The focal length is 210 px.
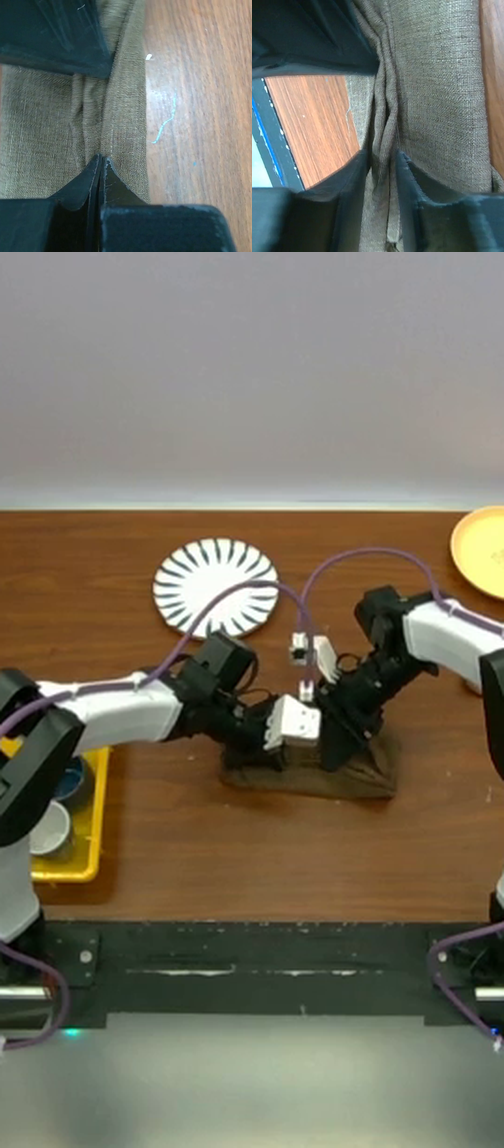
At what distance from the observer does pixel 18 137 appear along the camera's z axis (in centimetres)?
14.4

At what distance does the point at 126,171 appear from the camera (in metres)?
0.154

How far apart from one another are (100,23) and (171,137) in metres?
0.098

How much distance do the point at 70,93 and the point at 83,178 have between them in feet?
0.241

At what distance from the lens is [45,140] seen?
148mm

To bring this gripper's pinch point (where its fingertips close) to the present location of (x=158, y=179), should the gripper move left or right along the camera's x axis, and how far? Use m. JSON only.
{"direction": "right", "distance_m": 0.042}

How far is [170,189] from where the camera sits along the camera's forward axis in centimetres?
16.2

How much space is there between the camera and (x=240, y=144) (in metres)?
0.167

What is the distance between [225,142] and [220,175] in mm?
26

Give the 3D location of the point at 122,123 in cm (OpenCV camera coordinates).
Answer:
(-0.3, -0.2, 15.0)

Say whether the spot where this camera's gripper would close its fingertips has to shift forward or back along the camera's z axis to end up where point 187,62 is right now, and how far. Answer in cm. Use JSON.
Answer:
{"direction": "forward", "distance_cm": 1.9}

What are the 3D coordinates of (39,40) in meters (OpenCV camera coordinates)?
(-0.035, -0.035, 0.081)

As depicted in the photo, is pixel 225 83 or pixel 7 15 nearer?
pixel 7 15

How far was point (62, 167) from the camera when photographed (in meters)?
0.149

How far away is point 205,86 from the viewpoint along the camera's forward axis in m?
0.166

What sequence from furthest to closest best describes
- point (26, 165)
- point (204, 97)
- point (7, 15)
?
point (204, 97)
point (26, 165)
point (7, 15)

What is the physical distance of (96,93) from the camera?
5.80 inches

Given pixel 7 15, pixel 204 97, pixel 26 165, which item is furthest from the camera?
pixel 204 97

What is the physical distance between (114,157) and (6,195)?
0.279ft

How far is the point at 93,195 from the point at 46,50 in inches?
2.49

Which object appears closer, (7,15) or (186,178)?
(7,15)

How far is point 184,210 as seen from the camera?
0.034m

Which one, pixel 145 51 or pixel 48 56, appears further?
pixel 145 51

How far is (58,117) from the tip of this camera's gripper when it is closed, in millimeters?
46

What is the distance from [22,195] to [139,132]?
0.325 ft

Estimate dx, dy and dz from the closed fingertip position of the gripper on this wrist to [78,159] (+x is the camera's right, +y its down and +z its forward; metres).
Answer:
(-0.017, -0.001, 0.001)

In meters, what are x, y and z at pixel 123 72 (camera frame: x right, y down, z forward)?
(-0.002, -0.039, 0.149)
